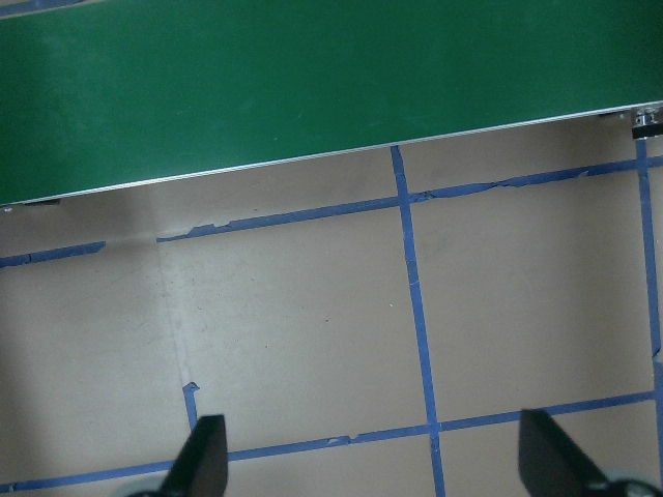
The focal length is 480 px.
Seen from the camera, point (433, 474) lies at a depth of 51.2 cm.
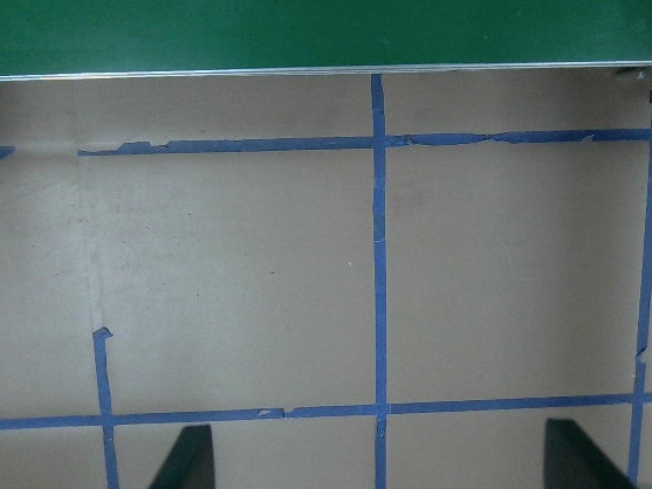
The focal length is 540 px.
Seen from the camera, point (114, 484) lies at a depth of 50.9 cm.
